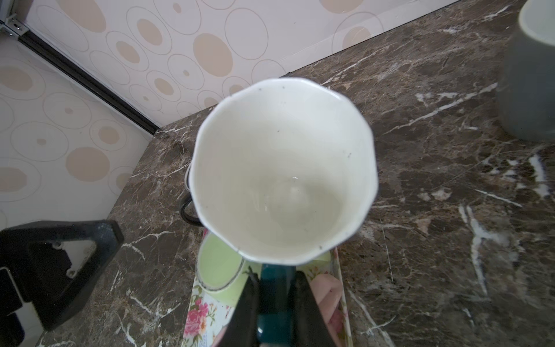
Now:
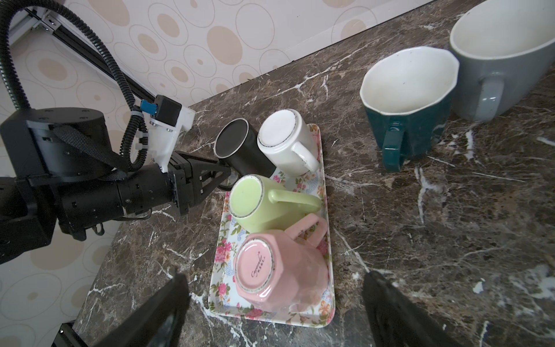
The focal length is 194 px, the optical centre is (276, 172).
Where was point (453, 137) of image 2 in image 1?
[511, 164]
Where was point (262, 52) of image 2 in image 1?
[254, 62]
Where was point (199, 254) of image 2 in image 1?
[168, 310]
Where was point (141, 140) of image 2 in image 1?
moved
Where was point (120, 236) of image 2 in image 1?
hidden
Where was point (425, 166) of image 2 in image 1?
[475, 204]
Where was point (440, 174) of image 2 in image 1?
[501, 217]
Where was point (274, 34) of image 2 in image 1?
[267, 43]
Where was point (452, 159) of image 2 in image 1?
[515, 196]
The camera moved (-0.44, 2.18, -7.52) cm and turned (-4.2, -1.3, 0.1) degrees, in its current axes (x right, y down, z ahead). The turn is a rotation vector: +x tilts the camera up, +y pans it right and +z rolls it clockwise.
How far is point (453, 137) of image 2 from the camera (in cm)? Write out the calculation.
Match in image 1: (511, 164)
Lens distortion: small
Corrected for the turn = (511, 164) rotated by (4.2, 1.3, -0.1) degrees = (524, 149)
Disparity in x = 524 − 453 = 71 px
Pixels from centre = 524 − 276 = 248 px
Depth = (focal length × move right − pixels from centre × move ahead) / disparity = (194 × (-0.44) − 248 × (-7.52)) / 71 = (-85.36 − (-1864.96)) / 71 = 1779.6 / 71 = 25.1 cm
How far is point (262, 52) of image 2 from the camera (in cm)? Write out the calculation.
Match in image 1: (254, 62)
Lens distortion: small, but non-square pixels can throw off triangulation
Estimated depth ≈ 55.9 cm
